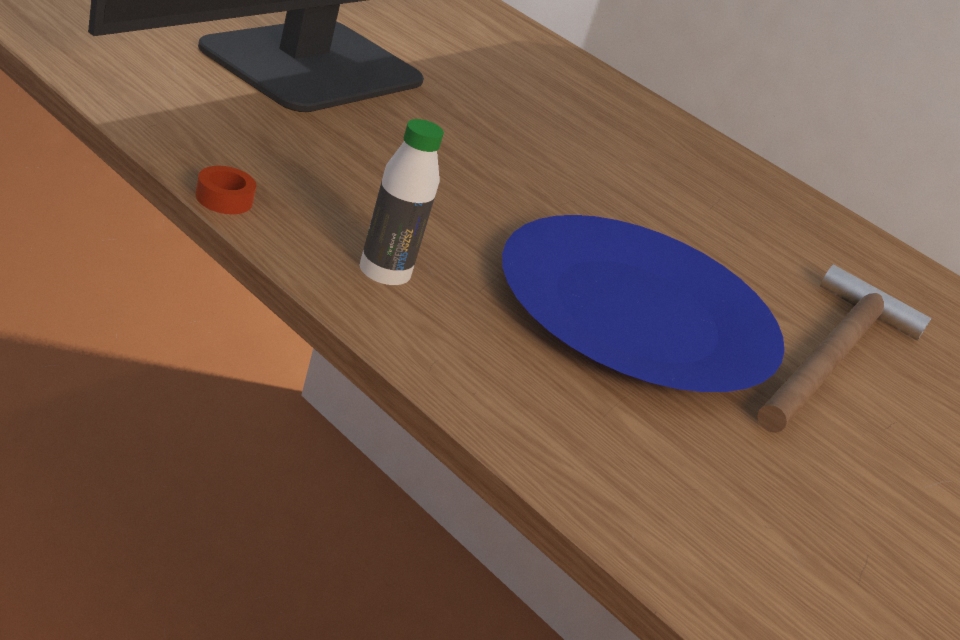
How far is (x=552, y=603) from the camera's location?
1.911 m

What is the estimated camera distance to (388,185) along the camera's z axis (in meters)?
0.920

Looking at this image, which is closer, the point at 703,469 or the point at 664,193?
the point at 703,469

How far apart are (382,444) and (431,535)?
197mm

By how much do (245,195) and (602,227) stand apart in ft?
1.162

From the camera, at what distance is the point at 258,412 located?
215.8 cm

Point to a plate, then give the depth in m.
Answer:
[643,303], 1.053 m

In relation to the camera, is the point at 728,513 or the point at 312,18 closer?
the point at 728,513

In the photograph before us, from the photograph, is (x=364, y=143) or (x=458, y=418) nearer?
(x=458, y=418)

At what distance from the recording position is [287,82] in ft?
3.960

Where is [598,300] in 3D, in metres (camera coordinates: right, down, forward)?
(0.107, -0.018, 1.034)

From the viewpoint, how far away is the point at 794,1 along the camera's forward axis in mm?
1368

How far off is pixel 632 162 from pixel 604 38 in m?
0.315

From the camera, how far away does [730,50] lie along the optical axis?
1.440 metres

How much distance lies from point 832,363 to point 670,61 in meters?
0.611

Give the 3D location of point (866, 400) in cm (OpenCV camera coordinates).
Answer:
(35.0, 7.3, 103.3)

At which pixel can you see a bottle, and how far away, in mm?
[403, 205], 922 mm

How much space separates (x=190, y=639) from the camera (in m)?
1.706

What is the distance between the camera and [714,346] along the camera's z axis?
1026 millimetres
